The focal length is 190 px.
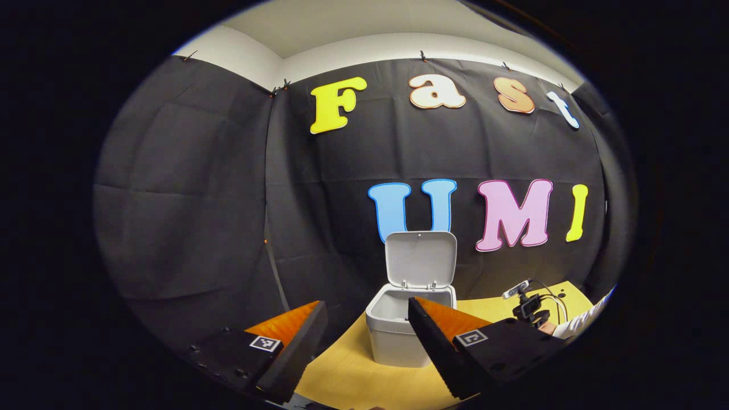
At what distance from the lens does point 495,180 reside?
0.559 m

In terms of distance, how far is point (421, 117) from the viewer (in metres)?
0.640

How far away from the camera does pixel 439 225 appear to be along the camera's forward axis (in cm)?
66.8

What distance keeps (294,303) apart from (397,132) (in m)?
1.003

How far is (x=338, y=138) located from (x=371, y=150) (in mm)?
172

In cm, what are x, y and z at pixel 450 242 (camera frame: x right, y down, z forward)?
(22.9, 10.1, 44.0)

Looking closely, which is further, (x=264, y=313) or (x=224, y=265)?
(x=264, y=313)

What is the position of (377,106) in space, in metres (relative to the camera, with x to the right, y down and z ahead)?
(0.056, -0.515, 0.692)

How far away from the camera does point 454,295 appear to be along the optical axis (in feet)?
1.424

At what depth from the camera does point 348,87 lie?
72.5 centimetres

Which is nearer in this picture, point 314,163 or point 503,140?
point 503,140

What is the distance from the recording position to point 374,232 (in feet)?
2.529

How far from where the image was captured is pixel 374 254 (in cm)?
79.0

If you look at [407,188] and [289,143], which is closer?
[407,188]

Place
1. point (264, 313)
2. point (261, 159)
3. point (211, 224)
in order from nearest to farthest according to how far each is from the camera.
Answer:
point (211, 224), point (264, 313), point (261, 159)

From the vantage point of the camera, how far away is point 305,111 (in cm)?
77.1

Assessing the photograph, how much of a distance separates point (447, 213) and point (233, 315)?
0.981 metres

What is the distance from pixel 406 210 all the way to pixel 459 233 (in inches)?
9.46

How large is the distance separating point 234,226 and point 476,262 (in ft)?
3.281

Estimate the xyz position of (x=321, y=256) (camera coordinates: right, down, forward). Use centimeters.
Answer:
(-21.3, 26.6, 85.0)

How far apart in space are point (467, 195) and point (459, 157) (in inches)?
6.67

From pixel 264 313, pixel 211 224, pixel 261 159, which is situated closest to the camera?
pixel 211 224

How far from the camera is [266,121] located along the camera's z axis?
2.440 feet
